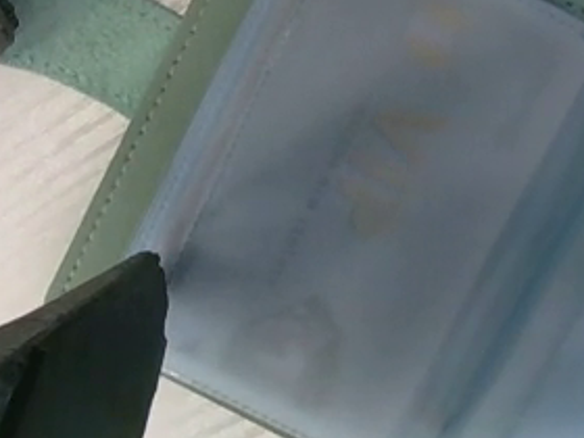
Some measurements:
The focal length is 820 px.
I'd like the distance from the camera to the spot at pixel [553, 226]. 149 mm
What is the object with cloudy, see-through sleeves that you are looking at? It looks like an open card holder with clear plastic sleeves.
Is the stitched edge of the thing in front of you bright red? No, it's green.
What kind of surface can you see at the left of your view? A pale, wood-like surface with a green patch
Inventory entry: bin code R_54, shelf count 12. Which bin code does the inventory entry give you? R_54
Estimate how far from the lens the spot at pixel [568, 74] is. 144 mm
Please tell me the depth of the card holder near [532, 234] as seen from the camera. 149 mm
